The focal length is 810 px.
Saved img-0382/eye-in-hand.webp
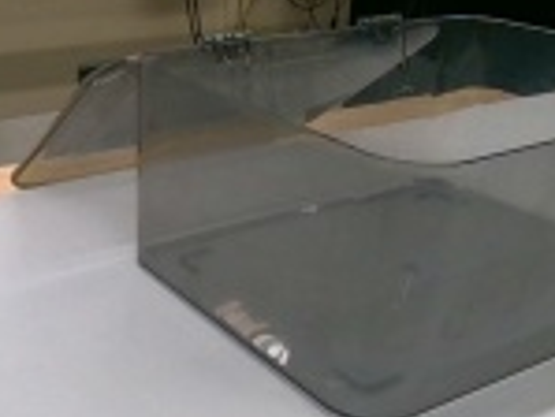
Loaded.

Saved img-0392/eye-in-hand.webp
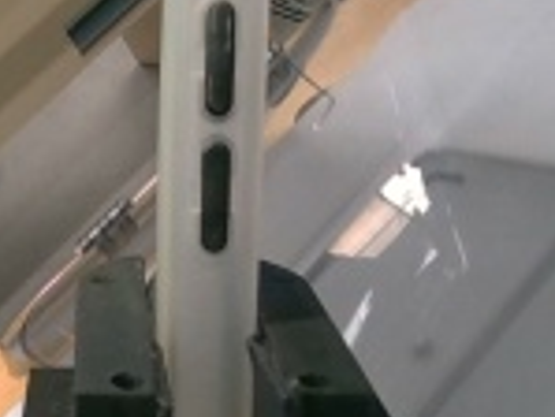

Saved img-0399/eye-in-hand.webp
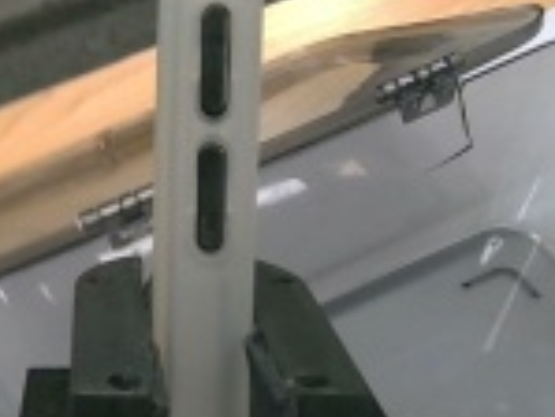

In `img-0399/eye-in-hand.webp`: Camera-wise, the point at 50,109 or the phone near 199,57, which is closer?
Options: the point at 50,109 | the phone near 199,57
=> the phone near 199,57
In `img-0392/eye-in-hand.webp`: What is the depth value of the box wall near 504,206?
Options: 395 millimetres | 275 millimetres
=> 395 millimetres
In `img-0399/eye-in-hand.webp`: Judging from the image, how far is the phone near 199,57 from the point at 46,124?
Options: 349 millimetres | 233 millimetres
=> 349 millimetres
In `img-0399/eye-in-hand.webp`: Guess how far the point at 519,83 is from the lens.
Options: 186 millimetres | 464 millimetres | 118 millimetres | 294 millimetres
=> 294 millimetres
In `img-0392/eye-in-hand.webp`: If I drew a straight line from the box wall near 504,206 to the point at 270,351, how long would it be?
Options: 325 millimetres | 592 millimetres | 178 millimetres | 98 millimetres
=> 325 millimetres
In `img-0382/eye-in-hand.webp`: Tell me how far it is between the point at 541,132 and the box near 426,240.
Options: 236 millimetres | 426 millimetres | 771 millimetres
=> 236 millimetres
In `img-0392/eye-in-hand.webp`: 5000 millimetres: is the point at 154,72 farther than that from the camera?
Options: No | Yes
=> No
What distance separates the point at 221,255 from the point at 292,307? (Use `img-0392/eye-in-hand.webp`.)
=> 12 millimetres
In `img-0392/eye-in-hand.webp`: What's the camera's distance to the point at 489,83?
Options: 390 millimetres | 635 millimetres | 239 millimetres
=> 390 millimetres
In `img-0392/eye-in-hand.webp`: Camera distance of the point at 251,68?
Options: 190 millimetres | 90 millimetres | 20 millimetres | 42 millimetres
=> 90 millimetres
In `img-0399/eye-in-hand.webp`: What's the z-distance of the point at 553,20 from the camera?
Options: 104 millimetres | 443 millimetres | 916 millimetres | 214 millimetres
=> 443 millimetres
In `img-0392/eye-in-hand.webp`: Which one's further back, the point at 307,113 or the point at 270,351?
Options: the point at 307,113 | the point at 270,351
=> the point at 307,113
